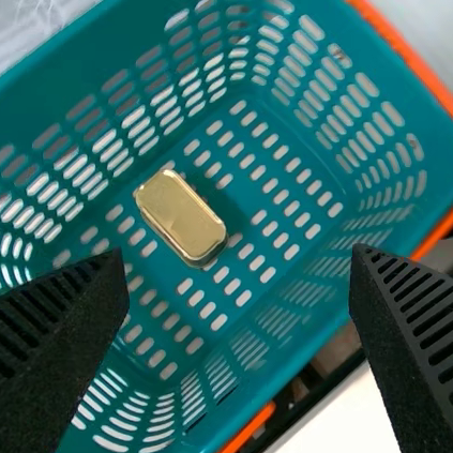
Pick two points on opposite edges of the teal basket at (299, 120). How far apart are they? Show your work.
Real size ≈ 26.5 cm
Edge pixels: (35, 52), (320, 347)
Apparent size = √((320 − 35)² + (347 − 52)²) = 410 px
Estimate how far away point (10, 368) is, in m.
0.082
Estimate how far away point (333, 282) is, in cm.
31.9
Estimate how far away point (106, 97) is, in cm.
33.7
